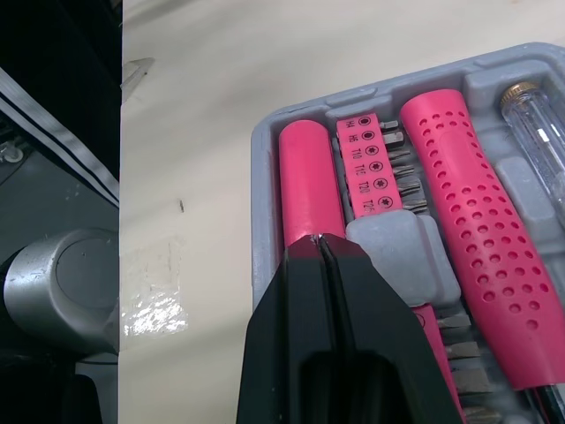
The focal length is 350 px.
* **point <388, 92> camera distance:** 134 mm
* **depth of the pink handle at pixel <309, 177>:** 122 mm
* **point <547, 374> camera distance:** 80 mm
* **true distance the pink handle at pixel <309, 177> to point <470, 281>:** 59 mm
